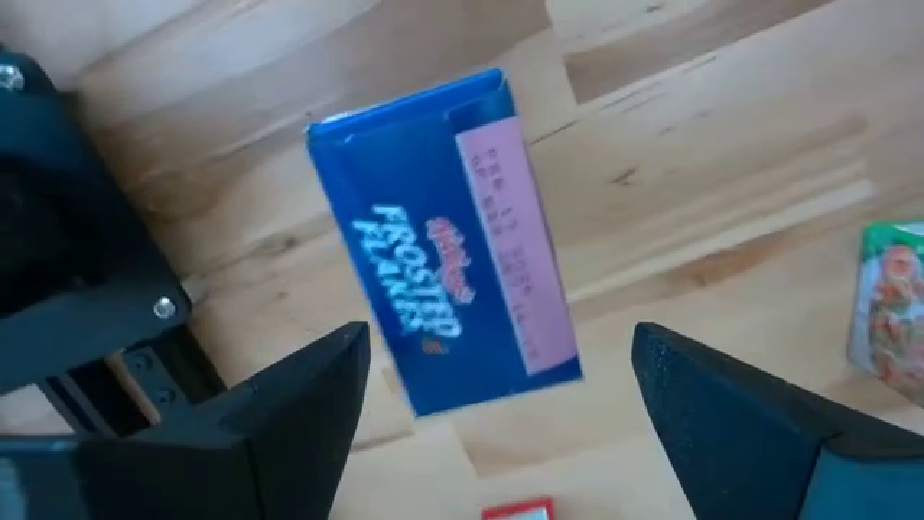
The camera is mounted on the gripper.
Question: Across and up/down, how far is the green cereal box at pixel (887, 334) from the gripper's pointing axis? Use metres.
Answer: 0.184 m to the right and 0.048 m down

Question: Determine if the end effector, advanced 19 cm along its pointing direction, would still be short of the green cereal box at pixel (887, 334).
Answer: No

